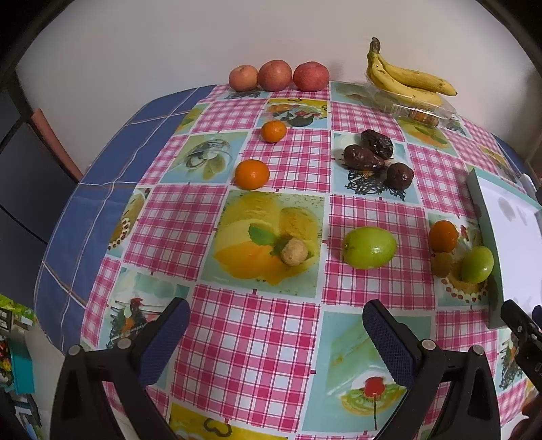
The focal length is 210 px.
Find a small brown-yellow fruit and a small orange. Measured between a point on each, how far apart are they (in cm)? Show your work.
Small brown-yellow fruit: at (294, 253), depth ≈ 18.4 cm
Small orange: at (251, 173), depth ≈ 21.9 cm
Gap in the image plane ≈ 9.5 cm
Depth gap = 21.9 - 18.4 = 3.5 cm
Distance = sqrt(gap in the image plane^2 + depth gap^2) = sqrt(9.5^2 + 3.5^2) = 10.1 cm
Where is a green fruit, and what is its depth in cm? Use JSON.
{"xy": [368, 246], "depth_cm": 16.1}
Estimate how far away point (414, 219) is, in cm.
20.2
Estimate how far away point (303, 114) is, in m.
0.303
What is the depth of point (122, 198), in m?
0.271
